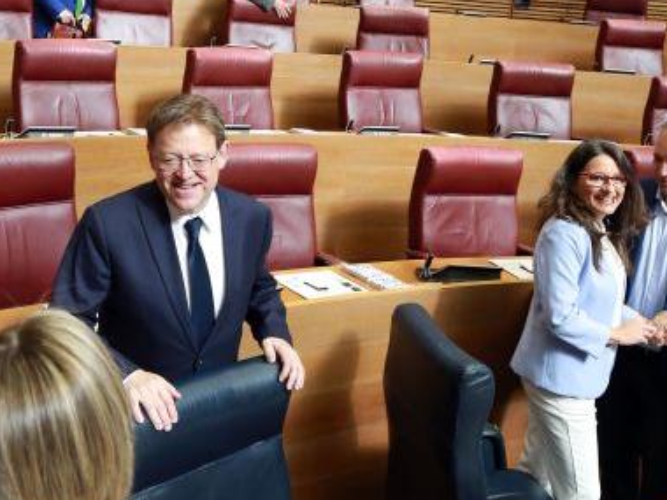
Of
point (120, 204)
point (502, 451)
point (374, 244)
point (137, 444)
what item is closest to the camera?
point (137, 444)

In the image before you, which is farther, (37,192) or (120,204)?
(37,192)

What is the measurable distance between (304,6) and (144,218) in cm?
395

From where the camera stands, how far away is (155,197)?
1913 mm

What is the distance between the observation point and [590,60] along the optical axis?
6.27 meters

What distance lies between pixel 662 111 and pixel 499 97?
75 cm

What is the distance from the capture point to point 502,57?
244 inches

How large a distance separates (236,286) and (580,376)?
0.77 meters

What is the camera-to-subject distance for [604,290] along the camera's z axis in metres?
2.24

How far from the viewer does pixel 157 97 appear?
4.46 meters

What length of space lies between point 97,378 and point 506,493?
1443 mm

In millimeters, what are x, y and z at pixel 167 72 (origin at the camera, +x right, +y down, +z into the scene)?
(-689, -739, 4443)

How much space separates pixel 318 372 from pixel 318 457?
0.21 meters

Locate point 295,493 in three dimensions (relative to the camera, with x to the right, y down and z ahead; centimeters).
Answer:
(-9, 59, 253)

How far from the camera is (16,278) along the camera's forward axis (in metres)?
2.77

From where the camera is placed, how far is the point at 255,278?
6.70ft

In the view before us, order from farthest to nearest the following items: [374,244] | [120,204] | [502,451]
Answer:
[374,244]
[502,451]
[120,204]

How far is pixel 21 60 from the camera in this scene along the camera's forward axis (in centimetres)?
380

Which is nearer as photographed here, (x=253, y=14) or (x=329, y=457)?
(x=329, y=457)

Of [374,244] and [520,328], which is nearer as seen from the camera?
[520,328]

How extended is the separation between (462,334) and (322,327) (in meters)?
0.45

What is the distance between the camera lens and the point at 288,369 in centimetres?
182

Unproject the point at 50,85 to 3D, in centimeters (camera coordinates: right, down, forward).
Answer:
(-103, -60, 390)
